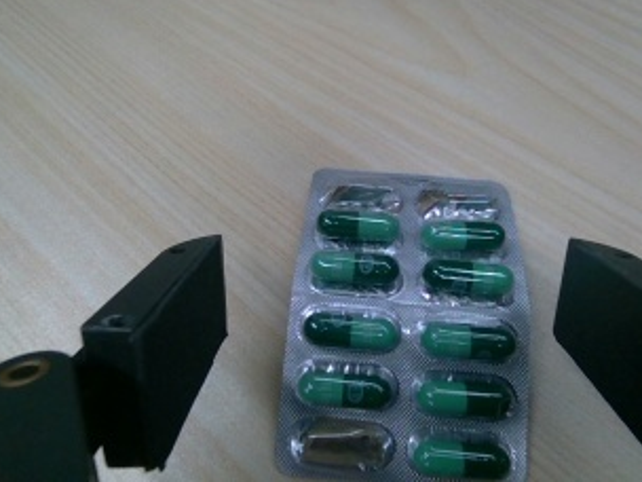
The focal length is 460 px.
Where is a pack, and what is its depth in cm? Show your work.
Pixel: (406, 324)
Endpoints: (288, 320), (528, 338)
Apparent size = sqrt((528 - 288)^2 + (338 - 320)^2) = 241 px
Actual size: about 5.4 cm
Distance from the camera = focal length * actual size / apparent size = 460 * 5.4 / 241 = 10.3 cm
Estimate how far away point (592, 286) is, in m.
0.08
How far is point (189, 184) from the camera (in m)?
0.13
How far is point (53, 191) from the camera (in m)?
0.13
